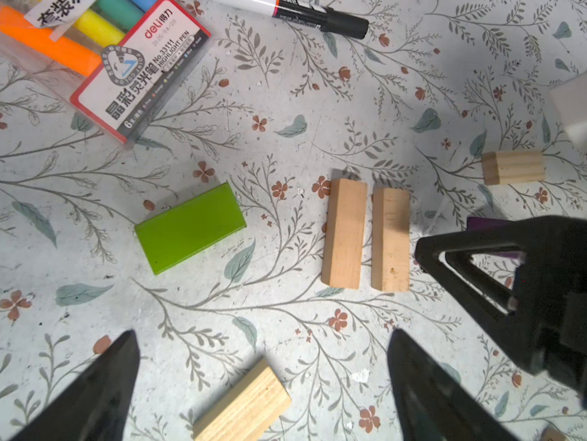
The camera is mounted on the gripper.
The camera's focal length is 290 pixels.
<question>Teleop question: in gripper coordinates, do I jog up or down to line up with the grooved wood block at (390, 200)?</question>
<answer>Down</answer>
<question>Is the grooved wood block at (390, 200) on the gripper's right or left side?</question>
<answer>Right</answer>
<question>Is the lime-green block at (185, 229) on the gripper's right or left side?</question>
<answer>Left</answer>
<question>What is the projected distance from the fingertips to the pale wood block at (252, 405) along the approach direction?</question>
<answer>2 inches</answer>
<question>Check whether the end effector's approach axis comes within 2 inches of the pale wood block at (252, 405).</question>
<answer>Nope</answer>
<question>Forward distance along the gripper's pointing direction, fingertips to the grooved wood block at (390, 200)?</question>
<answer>5 inches</answer>
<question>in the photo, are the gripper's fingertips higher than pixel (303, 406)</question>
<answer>Yep</answer>
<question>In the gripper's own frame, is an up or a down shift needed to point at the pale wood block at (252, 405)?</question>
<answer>Down</answer>
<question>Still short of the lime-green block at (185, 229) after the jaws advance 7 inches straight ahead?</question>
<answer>Nope</answer>
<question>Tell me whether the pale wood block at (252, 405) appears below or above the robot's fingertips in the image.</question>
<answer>Below</answer>
